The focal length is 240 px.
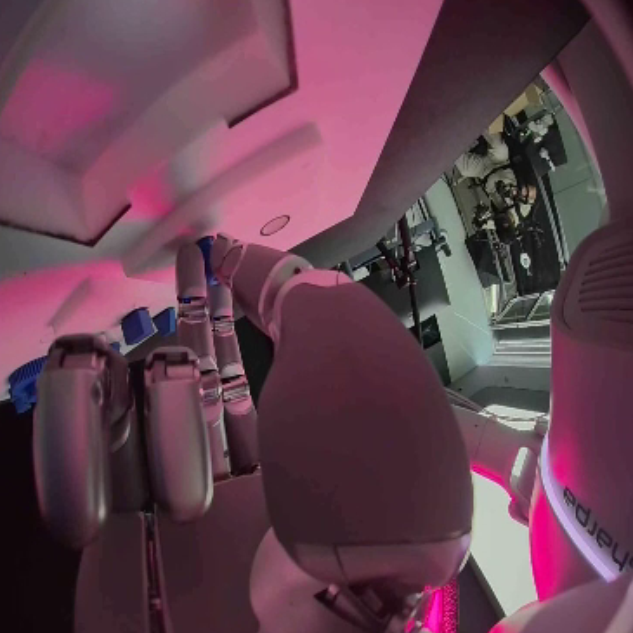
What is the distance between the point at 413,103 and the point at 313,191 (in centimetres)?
7.9

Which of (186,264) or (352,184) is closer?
(186,264)

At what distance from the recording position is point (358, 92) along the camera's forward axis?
0.272 feet

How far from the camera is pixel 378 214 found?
33.9cm

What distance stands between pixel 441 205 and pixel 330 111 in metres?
3.17

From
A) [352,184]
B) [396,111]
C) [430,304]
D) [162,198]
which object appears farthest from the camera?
[430,304]

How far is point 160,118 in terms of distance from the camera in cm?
3.6

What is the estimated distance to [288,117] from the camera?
79mm

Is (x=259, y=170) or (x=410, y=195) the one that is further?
(x=410, y=195)

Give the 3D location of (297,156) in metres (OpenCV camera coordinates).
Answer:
(-0.007, -0.057, 0.095)

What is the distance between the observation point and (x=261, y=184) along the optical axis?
10.1 cm

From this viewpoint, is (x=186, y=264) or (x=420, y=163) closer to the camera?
(x=186, y=264)

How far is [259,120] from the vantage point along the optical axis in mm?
72

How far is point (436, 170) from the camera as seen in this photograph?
253 mm

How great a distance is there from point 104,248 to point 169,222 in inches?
1.26

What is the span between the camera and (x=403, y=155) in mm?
181

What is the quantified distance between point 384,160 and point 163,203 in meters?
0.17

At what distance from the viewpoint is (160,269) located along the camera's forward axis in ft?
0.37

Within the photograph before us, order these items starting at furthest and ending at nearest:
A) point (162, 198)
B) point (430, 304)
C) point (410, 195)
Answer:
point (430, 304) > point (410, 195) > point (162, 198)

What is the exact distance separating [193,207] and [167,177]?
0.067 ft

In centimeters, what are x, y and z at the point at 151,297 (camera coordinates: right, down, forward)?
(-11.6, -1.3, 13.8)

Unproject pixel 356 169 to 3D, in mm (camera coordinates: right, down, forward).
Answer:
(30, -82, 152)
